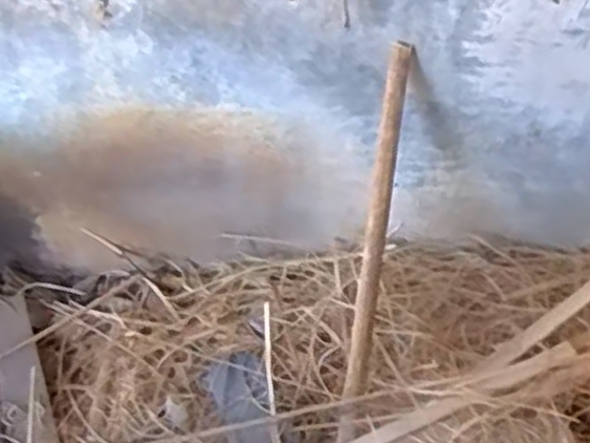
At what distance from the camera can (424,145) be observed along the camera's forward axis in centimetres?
108.0

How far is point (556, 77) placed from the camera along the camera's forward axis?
3.285 ft

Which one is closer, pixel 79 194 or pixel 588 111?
pixel 588 111

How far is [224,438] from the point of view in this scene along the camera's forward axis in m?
1.054

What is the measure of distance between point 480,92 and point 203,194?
41.7cm

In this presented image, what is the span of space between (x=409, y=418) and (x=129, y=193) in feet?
1.675

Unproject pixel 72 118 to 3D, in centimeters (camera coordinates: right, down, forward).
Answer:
(-30.1, -14.0, 104.7)

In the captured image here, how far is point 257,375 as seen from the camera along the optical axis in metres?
1.077

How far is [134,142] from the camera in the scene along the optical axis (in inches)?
42.32

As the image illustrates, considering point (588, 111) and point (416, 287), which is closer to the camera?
point (588, 111)

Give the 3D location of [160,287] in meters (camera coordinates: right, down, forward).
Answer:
(-0.217, 0.106, 1.258)

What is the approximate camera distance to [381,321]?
1.127m

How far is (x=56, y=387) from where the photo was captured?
1163 millimetres

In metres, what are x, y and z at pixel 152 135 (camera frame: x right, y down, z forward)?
(-0.195, -0.117, 1.065)

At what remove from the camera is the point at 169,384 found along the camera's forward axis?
1142 millimetres

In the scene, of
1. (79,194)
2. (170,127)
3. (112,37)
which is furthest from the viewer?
(79,194)

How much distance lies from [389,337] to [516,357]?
0.169 metres

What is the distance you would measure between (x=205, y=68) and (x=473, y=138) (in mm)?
372

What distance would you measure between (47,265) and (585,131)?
83.7 centimetres

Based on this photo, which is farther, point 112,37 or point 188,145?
point 188,145

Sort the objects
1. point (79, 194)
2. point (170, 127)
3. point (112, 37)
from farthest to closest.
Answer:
point (79, 194), point (170, 127), point (112, 37)

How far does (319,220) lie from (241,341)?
22.3 centimetres

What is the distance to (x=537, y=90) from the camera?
1.018m
